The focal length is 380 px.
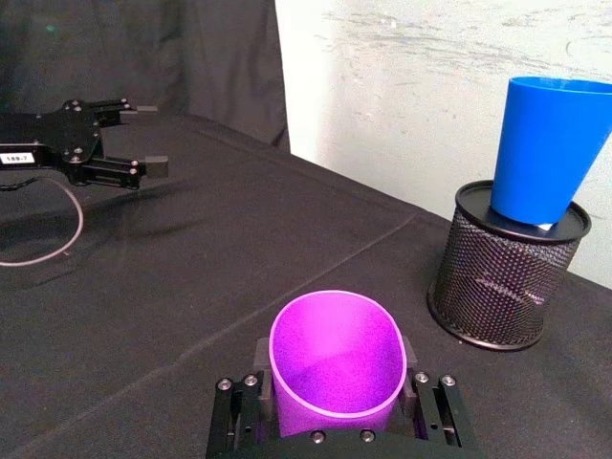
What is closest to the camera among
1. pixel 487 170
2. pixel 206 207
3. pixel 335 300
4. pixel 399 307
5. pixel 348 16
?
pixel 335 300

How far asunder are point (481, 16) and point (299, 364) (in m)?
0.63

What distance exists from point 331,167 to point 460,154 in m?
0.36

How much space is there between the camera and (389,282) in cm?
33.8

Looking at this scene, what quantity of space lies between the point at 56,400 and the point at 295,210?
0.29 metres

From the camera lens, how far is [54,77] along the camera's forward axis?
661mm

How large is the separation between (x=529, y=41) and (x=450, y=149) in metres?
0.21

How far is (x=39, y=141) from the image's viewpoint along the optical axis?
0.972 ft

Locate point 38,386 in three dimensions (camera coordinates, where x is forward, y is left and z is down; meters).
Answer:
(0.238, 0.170, 0.100)

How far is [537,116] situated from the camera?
0.21 meters

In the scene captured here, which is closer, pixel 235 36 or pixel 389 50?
pixel 389 50

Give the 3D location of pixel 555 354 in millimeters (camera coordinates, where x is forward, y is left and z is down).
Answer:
(269, -180, 90)

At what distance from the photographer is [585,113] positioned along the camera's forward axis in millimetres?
195

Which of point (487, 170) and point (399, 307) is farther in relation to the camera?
point (487, 170)

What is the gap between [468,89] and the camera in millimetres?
634

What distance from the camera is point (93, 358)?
25.8 cm

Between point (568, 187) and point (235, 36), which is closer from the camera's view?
point (568, 187)

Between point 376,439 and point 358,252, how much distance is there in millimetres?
280

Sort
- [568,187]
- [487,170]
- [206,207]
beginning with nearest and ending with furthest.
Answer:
[568,187] → [206,207] → [487,170]

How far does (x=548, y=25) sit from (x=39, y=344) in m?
0.69

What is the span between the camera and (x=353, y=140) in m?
0.88

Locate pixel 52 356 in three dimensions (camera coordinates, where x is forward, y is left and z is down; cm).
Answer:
(25.8, 17.5, 8.7)

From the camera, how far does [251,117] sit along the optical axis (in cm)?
87.1
